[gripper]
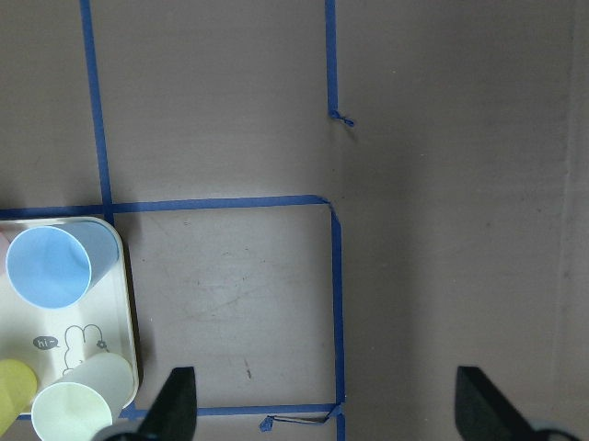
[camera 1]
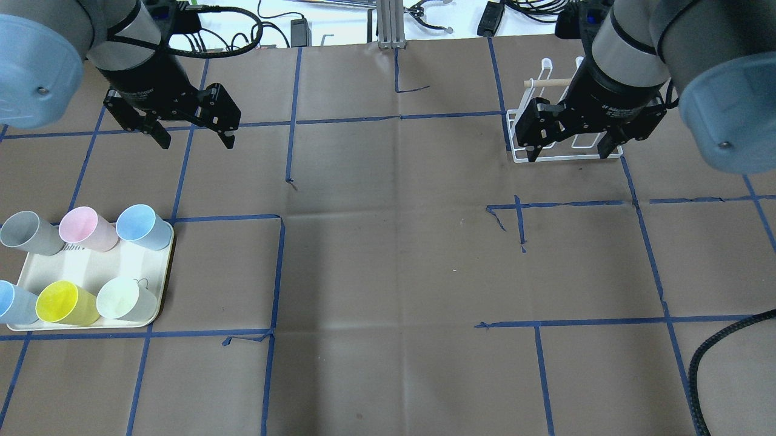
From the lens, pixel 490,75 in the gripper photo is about 16.7 inches away.
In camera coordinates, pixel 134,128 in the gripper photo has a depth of 17.2 inches.
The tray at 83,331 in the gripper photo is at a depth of 18.7 inches.
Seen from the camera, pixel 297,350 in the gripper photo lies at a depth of 18.6 inches.
